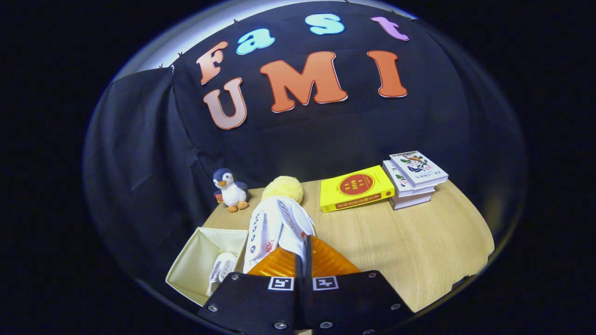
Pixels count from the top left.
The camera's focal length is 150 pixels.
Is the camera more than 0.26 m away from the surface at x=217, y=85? yes
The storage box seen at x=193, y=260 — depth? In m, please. 0.253 m
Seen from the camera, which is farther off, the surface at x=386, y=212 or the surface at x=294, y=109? the surface at x=294, y=109
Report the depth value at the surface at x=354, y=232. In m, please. 0.381 m
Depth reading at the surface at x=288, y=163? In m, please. 0.802 m
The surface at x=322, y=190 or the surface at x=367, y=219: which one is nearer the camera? the surface at x=367, y=219
